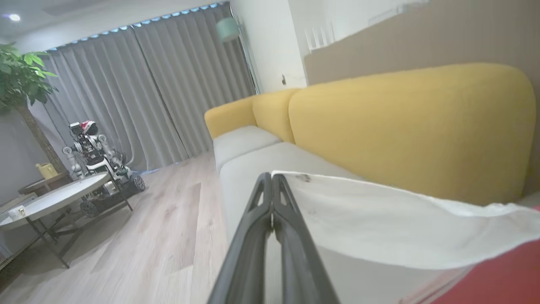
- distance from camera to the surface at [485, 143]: 44cm
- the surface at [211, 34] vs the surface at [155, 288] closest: the surface at [155, 288]
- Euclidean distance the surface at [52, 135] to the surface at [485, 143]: 382cm
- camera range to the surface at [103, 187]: 225cm
